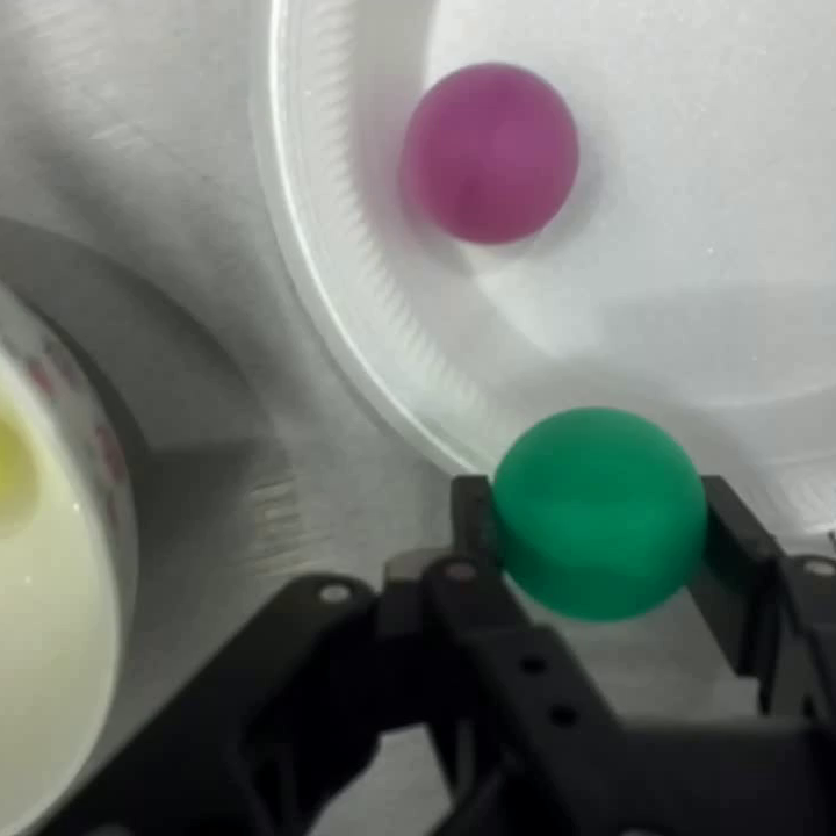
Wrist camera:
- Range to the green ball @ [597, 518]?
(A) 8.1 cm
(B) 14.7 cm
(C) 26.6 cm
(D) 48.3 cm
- (B) 14.7 cm
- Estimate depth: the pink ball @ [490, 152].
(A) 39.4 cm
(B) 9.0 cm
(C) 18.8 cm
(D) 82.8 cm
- (C) 18.8 cm
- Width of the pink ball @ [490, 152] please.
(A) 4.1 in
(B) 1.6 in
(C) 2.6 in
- (B) 1.6 in
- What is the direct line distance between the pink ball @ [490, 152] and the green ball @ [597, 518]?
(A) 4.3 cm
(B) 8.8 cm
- (B) 8.8 cm
